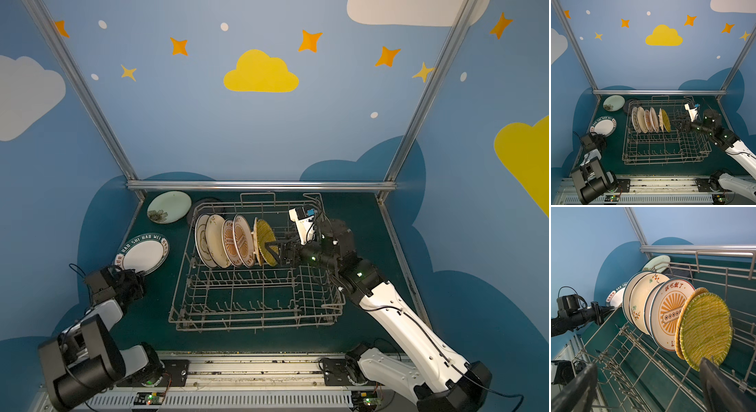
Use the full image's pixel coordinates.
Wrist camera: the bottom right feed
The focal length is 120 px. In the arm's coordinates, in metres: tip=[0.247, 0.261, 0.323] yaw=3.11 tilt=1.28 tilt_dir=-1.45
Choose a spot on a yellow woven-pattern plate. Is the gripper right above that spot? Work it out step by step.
Yellow woven-pattern plate: at (705, 327)
Where the gripper would land: (695, 403)
Offset right in the picture ~ 0.077 m
Offset up in the picture ~ 0.128 m
Picture right, in the arm's axes = (cos(yaw), sin(yaw)) = (cos(3.11), sin(3.11)) = (-1.000, 0.032)
Picture up, in the arm's axes = (-sin(yaw), cos(yaw)) = (-0.032, -1.000)
Move = offset right * picture right + offset up * picture up = 0.077 * (-1.000, 0.032) + 0.128 * (-0.032, -1.000) = (-0.081, -0.126) m
Target = tip + move = (0.247, 0.261) + (-0.081, -0.126) = (0.166, 0.135) m
Length of the move = sqrt((-0.081)**2 + (-0.126)**2) = 0.150 m
Lined up (within 0.02 m)? 0.150 >= 0.02, so no
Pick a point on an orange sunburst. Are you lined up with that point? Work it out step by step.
Orange sunburst: at (670, 317)
Where the gripper would land: (695, 403)
Offset right in the picture ~ -0.003 m
Offset up in the picture ~ 0.172 m
Picture right, in the arm's axes = (cos(yaw), sin(yaw)) = (cos(3.11), sin(3.11)) = (-1.000, 0.032)
Picture up, in the arm's axes = (-sin(yaw), cos(yaw)) = (-0.032, -1.000)
Move = offset right * picture right + offset up * picture up = -0.003 * (-1.000, 0.032) + 0.172 * (-0.032, -1.000) = (-0.003, -0.172) m
Target = tip + move = (0.247, 0.261) + (-0.003, -0.172) = (0.244, 0.089) m
Length of the move = sqrt((-0.003)**2 + (-0.172)**2) = 0.172 m
Lined up (within 0.02 m)? 0.172 >= 0.02, so no
